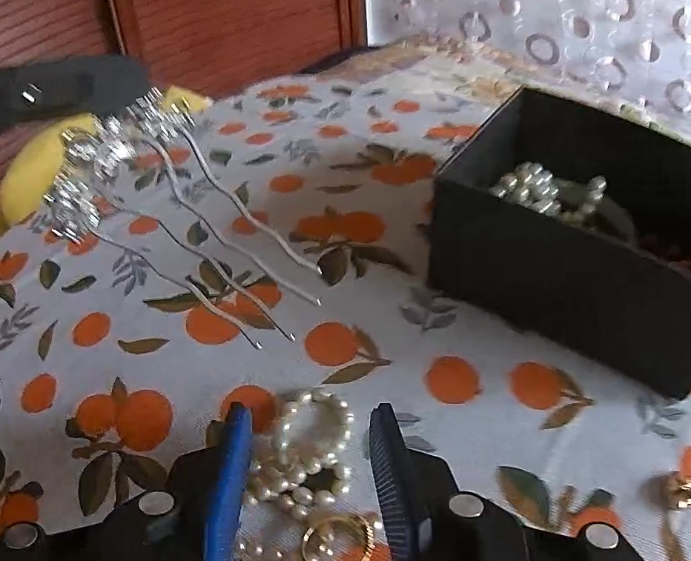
| pixel (457, 321) depth | 0.184 metres |
| closer one (pixel (613, 56), pixel (430, 502)) | pixel (430, 502) |
| estimated depth of pixel (156, 37) | 0.753 metres |
| pixel (512, 287) depth | 0.168 metres |
| pixel (682, 455) camera range | 0.129 metres |
